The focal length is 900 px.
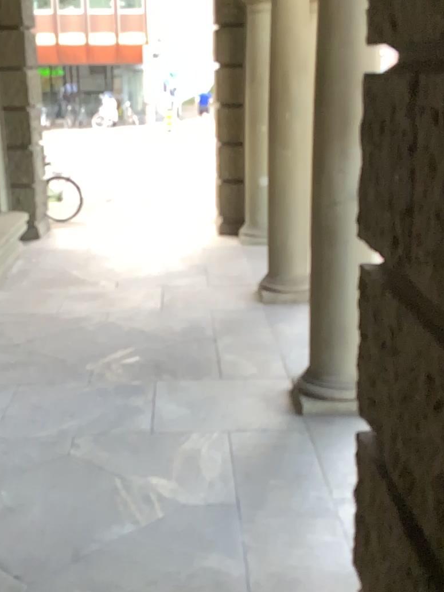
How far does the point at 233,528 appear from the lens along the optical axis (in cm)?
447

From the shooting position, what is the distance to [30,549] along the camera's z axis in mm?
4297

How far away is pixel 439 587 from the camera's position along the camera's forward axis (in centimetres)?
173

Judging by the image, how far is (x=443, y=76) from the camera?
1.65 meters

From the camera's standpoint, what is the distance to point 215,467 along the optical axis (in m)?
4.99

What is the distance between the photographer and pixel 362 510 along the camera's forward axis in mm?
2577
